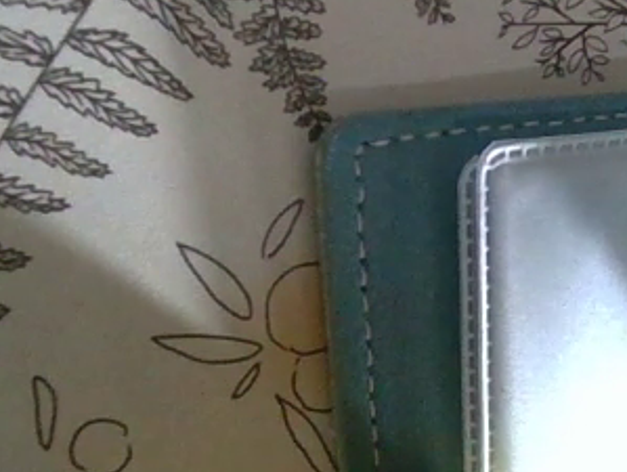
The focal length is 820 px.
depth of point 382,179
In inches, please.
~3.4in
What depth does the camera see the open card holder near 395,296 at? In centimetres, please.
~8.8cm
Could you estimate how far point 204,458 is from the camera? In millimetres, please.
~85mm
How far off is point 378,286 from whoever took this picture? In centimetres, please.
~8.7cm
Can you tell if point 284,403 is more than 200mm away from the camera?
no
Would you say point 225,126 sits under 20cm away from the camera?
yes
